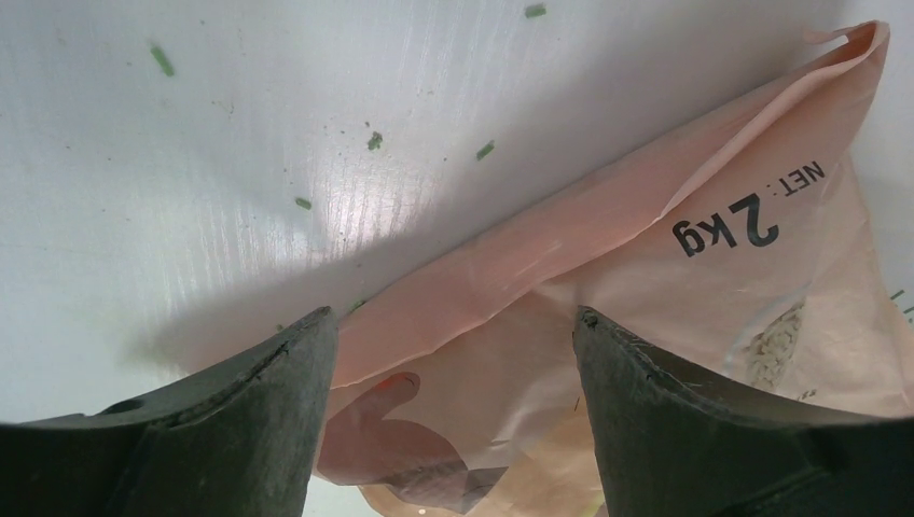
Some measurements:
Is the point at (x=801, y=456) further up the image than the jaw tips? no
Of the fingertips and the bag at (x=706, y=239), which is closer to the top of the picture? the bag at (x=706, y=239)
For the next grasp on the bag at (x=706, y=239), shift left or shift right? right
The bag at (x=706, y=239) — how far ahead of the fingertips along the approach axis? about 0.8 cm
